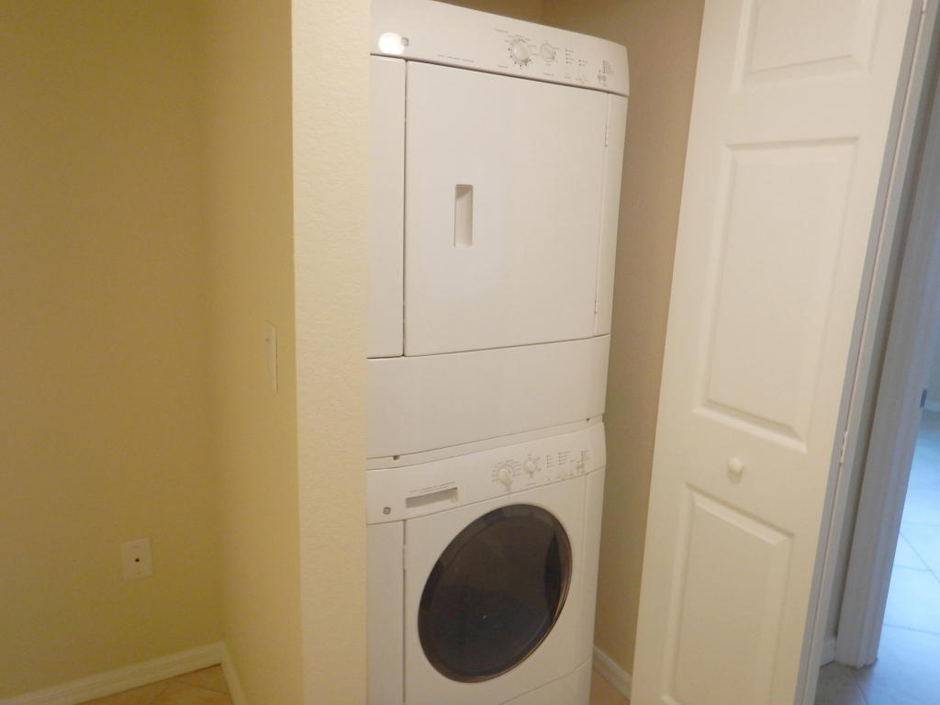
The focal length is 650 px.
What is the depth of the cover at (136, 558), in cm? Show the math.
Endpoints: (137, 539), (137, 578)
Actual size ≈ 11.1 cm
Apparent size = 578 - 539 = 39 px
Depth = focal length · actual size / apparent size = 650 · 11.1 / 39 = 185.0 cm
